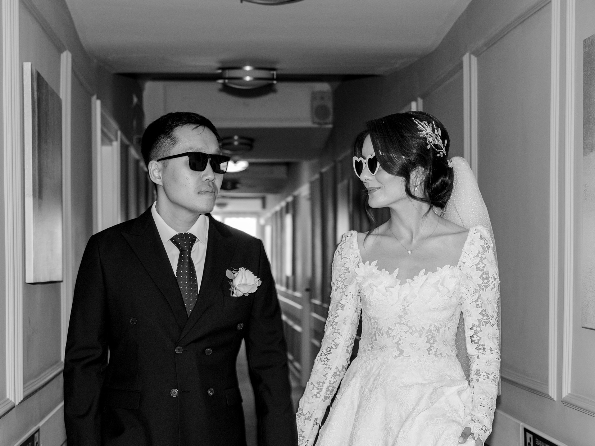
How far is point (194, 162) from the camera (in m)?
2.83
